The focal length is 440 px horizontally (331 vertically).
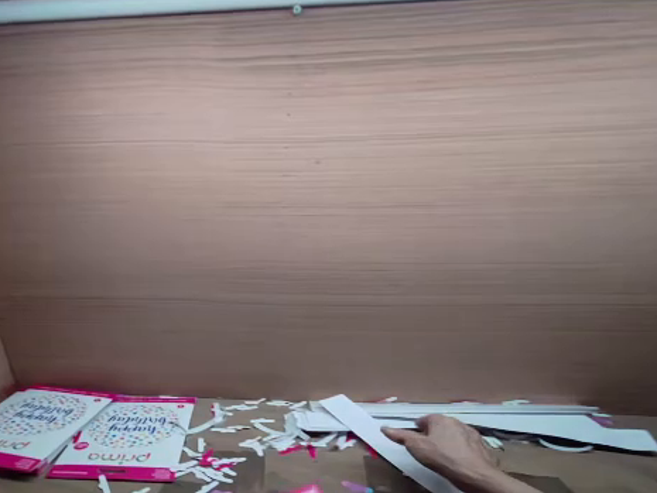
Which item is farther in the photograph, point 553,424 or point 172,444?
point 553,424

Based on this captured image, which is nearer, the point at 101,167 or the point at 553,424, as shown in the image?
the point at 101,167

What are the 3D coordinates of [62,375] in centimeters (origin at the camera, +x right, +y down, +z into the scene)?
(-37.9, 23.5, 54.5)

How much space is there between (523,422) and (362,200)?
421mm

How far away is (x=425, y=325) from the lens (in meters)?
0.594

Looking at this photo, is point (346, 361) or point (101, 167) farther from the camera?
point (346, 361)

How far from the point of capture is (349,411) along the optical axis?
1.788 ft

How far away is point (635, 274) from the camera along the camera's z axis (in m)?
0.615

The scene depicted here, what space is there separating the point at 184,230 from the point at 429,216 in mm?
273

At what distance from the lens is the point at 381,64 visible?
52.1cm

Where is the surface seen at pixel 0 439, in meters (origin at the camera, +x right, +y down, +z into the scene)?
(-0.366, 0.278, 0.385)

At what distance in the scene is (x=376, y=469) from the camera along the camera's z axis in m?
0.447

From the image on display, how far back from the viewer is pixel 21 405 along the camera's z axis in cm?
47.6

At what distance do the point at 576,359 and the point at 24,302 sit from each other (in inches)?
28.74

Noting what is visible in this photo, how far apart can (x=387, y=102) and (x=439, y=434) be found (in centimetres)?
42.3

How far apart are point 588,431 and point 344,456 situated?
1.035 feet

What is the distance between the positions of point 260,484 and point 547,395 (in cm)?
44.9

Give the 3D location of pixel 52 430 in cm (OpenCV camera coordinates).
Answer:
(-32.1, 27.8, 42.2)

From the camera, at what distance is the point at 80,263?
50.5cm

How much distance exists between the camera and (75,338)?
1.754 feet

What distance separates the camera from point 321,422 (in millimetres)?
521
